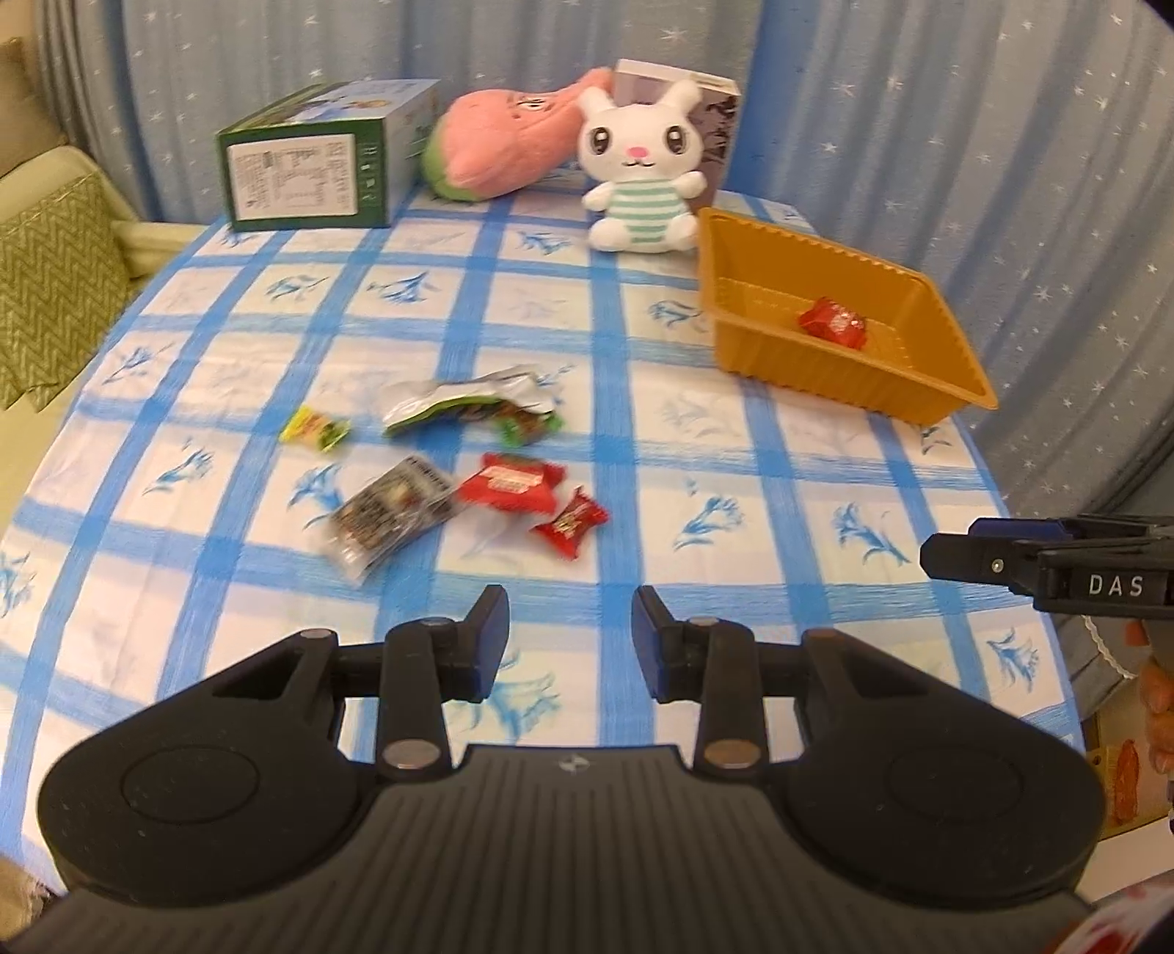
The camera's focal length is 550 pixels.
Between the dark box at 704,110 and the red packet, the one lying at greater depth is the dark box.
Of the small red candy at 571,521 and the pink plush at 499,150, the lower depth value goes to the small red candy.
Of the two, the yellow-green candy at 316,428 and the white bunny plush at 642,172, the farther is the white bunny plush.
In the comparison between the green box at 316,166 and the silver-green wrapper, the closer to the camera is the silver-green wrapper.
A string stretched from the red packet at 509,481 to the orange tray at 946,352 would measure forty-three centimetres.
